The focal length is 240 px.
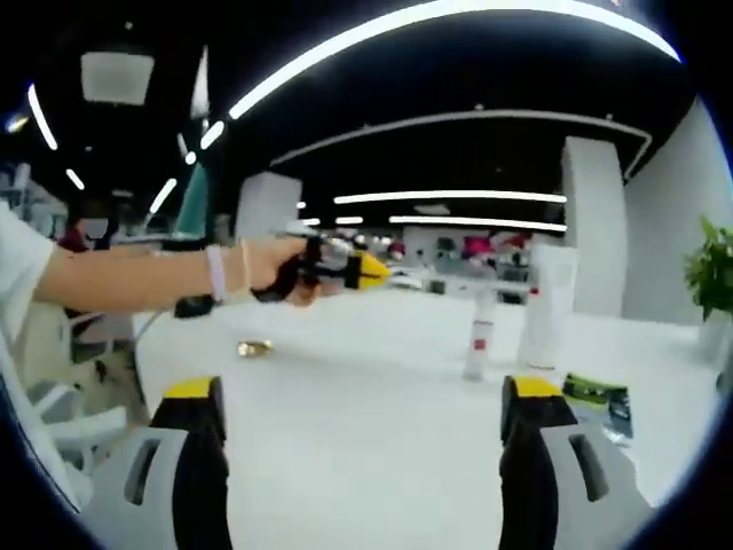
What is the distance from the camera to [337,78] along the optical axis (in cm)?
214.1

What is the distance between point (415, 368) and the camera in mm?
332

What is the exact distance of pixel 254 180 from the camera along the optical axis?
4414 mm

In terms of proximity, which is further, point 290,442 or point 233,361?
point 233,361

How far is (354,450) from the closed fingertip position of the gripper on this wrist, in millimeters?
95

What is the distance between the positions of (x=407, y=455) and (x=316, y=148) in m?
4.268

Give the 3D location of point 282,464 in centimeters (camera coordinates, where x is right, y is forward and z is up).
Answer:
(-6.1, 13.1, -14.1)

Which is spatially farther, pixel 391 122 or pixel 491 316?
pixel 391 122

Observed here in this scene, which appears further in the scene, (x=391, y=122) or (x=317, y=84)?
(x=391, y=122)

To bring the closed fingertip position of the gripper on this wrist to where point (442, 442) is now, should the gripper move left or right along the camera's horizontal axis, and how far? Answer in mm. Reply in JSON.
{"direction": "right", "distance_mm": 57}

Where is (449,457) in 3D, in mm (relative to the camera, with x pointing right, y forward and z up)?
(69, 148, -150)

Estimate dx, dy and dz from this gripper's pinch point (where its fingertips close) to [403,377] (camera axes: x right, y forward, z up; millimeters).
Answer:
(41, 174, -82)

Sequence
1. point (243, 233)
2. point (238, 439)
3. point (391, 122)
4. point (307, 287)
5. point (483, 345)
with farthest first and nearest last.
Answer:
1. point (243, 233)
2. point (391, 122)
3. point (307, 287)
4. point (483, 345)
5. point (238, 439)

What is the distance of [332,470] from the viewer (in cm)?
13.4

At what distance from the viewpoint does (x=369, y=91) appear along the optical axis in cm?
232.3

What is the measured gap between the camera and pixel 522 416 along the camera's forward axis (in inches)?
2.55

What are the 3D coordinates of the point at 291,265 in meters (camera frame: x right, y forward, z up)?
(-0.100, 0.322, 0.012)

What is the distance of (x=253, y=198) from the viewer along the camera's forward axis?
441.0 cm

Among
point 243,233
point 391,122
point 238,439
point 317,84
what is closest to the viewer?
point 238,439

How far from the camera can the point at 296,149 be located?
3902mm

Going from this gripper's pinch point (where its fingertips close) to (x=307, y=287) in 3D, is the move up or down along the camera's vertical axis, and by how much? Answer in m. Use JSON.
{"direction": "up", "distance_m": 0.038}

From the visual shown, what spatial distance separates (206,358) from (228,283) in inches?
4.58

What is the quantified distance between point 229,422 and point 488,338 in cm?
31.1

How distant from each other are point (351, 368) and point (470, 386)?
0.165 m

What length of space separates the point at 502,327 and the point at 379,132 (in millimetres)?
3383

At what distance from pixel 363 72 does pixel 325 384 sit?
2.932 m

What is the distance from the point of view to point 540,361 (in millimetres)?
232
